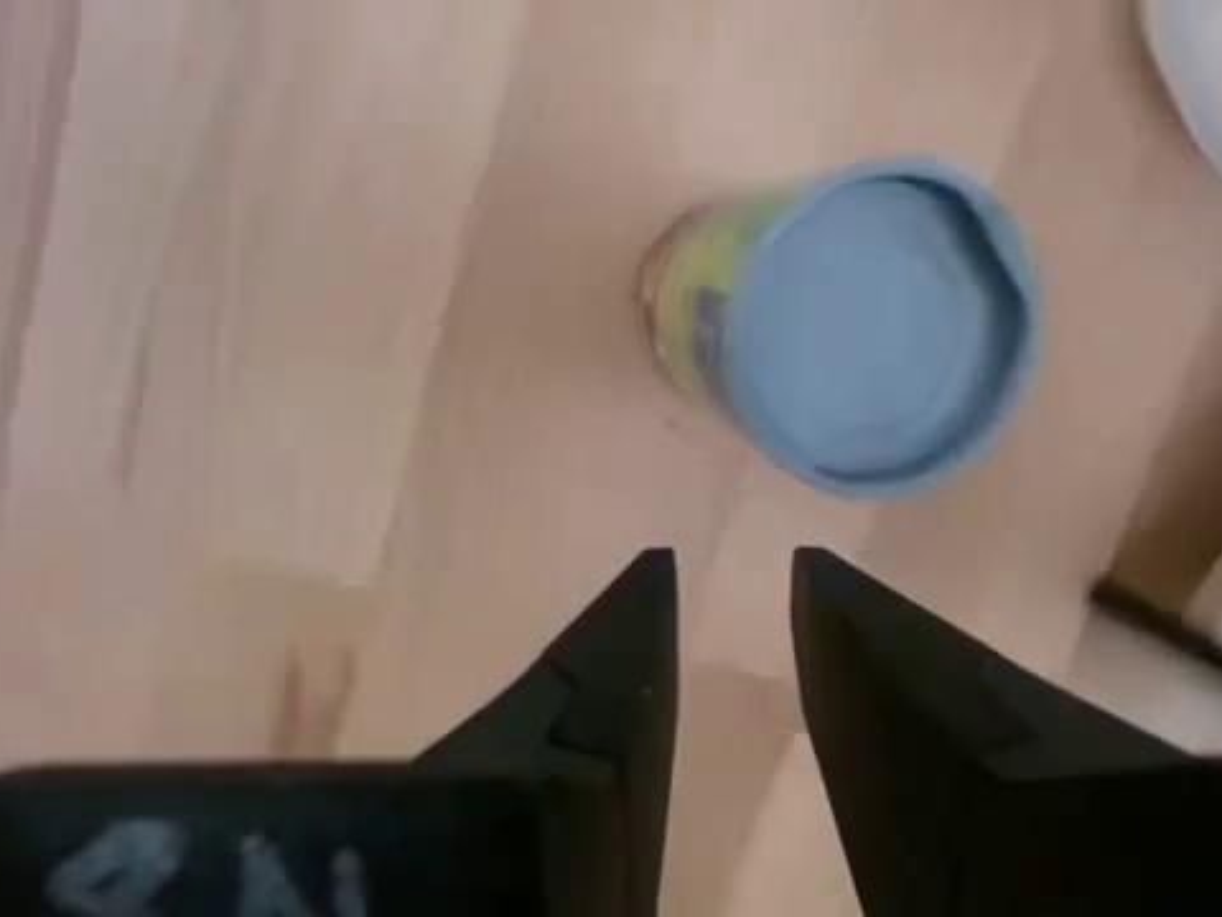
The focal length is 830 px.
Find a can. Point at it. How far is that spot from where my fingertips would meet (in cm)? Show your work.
Where the fingertips would meet: pixel (731, 600), depth: about 10.9 cm
Can: pixel (836, 294), depth: about 15.6 cm
Ahead = object depth - fingertip depth = 15.6 - 10.9 = 4.7 cm
Right of the fingertips: about 2.4 cm
Down from the fingertips: about -5.0 cm
Total distance = sqrt(ahead^2 + right^2 + down^2) = sqrt(4.7^2 + 2.4^2 + (-5.0)^2) = 7.3 cm
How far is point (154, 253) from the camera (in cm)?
19.8
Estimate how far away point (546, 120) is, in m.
0.211
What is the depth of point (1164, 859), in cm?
4.2
